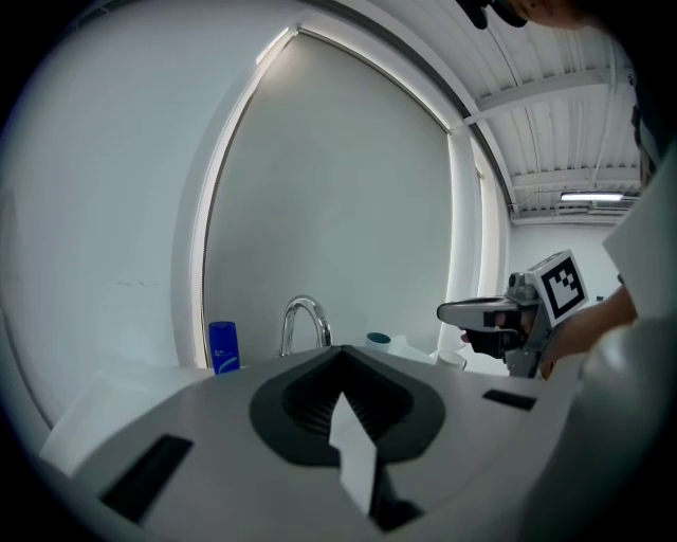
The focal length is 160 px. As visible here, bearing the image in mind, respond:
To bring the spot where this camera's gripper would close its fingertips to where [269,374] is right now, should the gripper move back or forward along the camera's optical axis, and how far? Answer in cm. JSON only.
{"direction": "back", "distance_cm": 4.5}

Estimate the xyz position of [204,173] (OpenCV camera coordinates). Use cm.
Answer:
(-36.1, -26.4, 31.2)

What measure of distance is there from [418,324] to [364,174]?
90.4cm

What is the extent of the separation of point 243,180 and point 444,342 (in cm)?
159.8

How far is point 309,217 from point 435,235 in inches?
33.03

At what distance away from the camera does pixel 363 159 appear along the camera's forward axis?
24.48 inches

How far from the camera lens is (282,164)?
46.9 cm

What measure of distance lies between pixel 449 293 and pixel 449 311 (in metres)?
1.18

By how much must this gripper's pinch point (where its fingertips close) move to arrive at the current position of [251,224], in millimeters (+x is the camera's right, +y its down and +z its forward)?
(-278, -195, 335)

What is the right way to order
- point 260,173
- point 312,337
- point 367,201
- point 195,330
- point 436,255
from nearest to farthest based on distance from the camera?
point 195,330 → point 260,173 → point 312,337 → point 367,201 → point 436,255

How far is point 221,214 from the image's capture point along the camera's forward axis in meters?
0.40

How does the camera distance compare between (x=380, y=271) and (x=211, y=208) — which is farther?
(x=380, y=271)

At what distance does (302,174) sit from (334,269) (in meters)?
0.37

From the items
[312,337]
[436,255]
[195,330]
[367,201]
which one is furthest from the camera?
[436,255]

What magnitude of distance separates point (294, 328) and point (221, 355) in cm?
31.0

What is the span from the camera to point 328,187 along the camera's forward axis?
1.829 ft

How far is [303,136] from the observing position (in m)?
0.49

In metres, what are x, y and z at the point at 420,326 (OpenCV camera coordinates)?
(0.527, 0.361, 0.938)

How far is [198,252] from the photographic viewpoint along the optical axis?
1.206 feet

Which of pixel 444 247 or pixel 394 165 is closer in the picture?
pixel 394 165

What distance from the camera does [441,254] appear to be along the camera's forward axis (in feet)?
3.28

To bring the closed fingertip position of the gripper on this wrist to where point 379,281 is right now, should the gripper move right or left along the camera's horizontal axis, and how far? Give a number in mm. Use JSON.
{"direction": "right", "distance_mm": 176}

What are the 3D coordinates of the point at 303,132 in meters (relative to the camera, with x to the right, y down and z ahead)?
(-0.136, -0.523, 0.484)

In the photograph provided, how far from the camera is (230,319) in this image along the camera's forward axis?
431 millimetres

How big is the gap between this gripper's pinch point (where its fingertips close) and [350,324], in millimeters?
574

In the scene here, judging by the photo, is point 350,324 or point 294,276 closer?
point 294,276

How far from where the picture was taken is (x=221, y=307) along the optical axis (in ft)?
1.37
